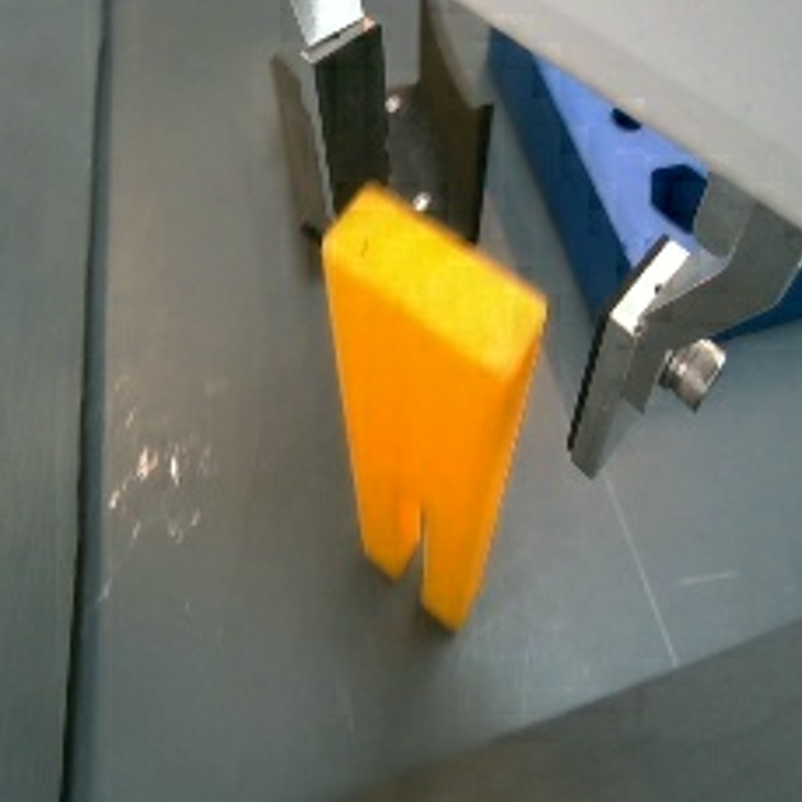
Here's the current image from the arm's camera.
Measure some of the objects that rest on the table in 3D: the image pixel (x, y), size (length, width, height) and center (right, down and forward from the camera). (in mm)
1. orange plastic block: [436, 344]; [54, 23, 150]; [9, 20, 189] mm

